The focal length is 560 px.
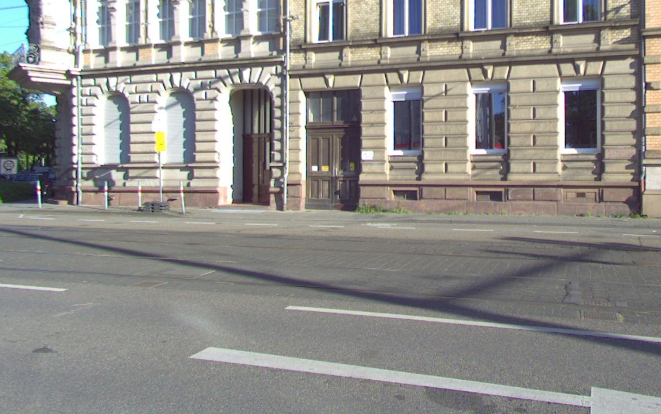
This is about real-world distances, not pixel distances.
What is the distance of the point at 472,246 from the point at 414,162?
7.09m

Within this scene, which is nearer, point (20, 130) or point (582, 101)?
point (582, 101)

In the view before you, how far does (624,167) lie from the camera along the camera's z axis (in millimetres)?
14676

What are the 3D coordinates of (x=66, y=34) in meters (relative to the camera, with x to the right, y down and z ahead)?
(-10.09, -6.51, 22.63)

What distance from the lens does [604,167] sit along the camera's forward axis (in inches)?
586

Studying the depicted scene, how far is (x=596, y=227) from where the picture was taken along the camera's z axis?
1369 cm

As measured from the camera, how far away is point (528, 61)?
51.1 ft

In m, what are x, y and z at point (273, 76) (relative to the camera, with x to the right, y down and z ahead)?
(-1.88, -4.28, 19.07)

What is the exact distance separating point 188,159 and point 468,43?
35.3 feet

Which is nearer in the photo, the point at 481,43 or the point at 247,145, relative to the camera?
the point at 481,43

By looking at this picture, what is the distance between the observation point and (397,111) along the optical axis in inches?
748

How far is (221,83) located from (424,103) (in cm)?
739

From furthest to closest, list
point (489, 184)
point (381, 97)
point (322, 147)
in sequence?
point (322, 147)
point (381, 97)
point (489, 184)

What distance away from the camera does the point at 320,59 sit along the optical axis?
18387 millimetres

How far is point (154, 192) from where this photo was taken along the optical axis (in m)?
21.2

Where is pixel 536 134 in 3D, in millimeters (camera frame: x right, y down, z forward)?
(5949, -2008, 15639)

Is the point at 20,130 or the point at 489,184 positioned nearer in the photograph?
the point at 489,184

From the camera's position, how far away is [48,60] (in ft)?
72.5

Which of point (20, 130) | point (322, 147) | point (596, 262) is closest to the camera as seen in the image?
point (596, 262)

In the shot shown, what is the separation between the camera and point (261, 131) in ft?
68.7

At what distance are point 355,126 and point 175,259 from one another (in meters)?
9.51

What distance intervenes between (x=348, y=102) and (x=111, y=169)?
9.17m

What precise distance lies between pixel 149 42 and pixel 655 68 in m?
17.0
